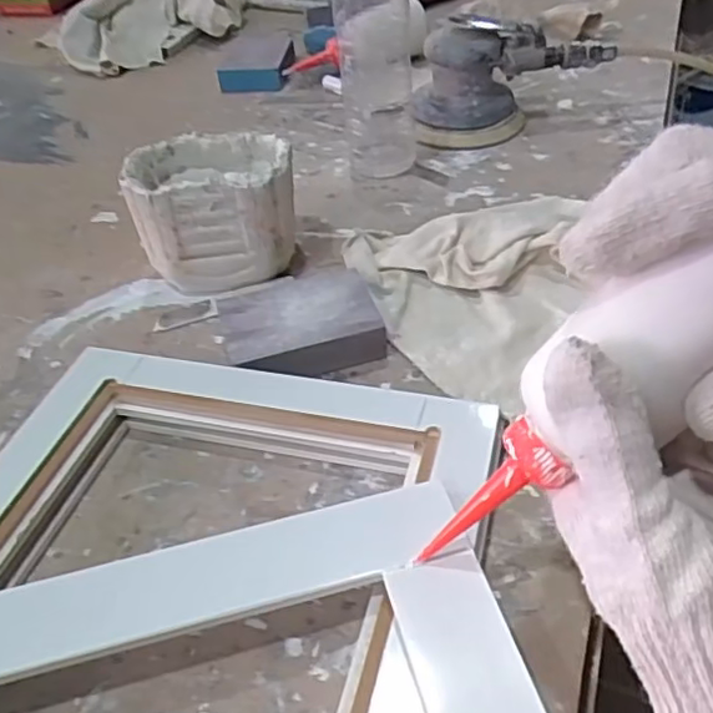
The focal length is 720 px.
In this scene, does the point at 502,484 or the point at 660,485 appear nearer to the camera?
the point at 660,485

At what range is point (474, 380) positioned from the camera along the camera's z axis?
435 millimetres

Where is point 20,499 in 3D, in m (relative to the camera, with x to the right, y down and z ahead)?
(-0.173, 0.073, 0.372)

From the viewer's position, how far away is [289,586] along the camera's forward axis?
0.999 feet

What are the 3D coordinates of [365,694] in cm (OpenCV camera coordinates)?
(0.4, 13.2, 28.1)

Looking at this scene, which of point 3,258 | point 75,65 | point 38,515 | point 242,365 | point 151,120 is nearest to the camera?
point 38,515

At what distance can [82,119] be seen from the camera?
31.16 inches

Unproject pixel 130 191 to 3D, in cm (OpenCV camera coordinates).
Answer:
(-15.0, -11.0, 48.1)

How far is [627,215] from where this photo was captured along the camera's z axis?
0.222 m

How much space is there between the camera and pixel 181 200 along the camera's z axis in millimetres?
476

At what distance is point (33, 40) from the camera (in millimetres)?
1001

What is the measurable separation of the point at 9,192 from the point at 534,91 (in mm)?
527

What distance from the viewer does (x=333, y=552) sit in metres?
0.314

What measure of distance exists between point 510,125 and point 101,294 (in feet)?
1.291

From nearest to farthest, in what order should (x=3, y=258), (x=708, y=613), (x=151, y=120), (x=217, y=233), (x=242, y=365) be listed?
(x=708, y=613) < (x=242, y=365) < (x=217, y=233) < (x=3, y=258) < (x=151, y=120)

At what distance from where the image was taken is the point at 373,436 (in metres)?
0.384

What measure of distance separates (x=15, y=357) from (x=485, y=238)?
13.04 inches

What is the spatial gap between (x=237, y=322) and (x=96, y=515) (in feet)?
0.473

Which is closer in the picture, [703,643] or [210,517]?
[703,643]

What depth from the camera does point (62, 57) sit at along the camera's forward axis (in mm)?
925

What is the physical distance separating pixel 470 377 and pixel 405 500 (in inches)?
5.01

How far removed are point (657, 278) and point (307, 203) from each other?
0.417 meters

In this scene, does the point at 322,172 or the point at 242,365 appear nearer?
the point at 242,365
